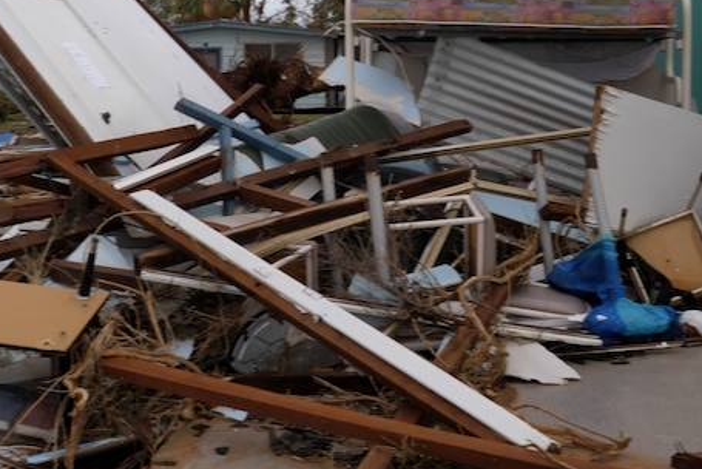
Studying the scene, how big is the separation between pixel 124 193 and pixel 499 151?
3275 millimetres

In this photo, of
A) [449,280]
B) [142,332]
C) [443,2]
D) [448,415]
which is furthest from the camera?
[443,2]

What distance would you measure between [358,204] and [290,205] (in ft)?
1.21

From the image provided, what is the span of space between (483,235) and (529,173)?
194cm

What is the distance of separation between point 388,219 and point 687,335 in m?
1.60

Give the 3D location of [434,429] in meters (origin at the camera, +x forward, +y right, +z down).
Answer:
(3.91, 0.28, 0.66)

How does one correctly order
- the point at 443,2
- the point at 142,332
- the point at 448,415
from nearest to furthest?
1. the point at 448,415
2. the point at 142,332
3. the point at 443,2

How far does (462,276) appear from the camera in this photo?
5775 millimetres

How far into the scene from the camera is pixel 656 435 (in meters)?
4.29

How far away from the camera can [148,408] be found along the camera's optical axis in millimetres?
4491

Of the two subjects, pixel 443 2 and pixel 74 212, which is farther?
pixel 443 2

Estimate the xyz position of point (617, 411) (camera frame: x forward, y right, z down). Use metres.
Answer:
(4.58, 1.05, 0.69)

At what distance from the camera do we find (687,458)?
151 inches

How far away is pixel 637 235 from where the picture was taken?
6.39 meters

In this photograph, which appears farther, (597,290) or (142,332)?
(597,290)

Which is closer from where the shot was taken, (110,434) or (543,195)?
(110,434)

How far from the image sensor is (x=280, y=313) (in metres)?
4.47

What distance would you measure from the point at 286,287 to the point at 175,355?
0.55 metres

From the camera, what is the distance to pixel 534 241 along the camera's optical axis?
615cm

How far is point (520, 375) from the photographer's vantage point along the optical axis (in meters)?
4.98

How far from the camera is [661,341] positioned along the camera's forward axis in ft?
18.5

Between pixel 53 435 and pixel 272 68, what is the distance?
15.5 meters

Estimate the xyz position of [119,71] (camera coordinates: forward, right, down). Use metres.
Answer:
(7.20, -1.47, -1.03)
